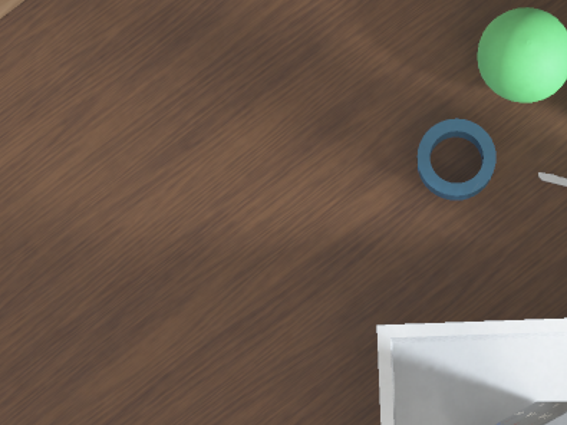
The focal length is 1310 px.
The spot at (246, 280) from the ball at (526, 55), distance?
About 21.7 cm.
Tell me how far into the scene the ball at (526, 55) sits, measured from the camera.
It's 75.3 cm away.
What is the distance between the spot at (104, 208) and the spot at (498, 421), measured point to point?
27.4 cm
how far the spot at (394, 366) from the spot at (503, 322)
It comes to 9.7 cm.
How far into the scene is the spot at (369, 378), counting from the camera?
Maybe 79.2 cm.
How far is the spot at (246, 280) from me, looking through this camera?
It's about 80.7 cm away.
I'm wondering how far the spot at (259, 297) is from the spot at (369, 378).
Estimated: 8.3 cm.
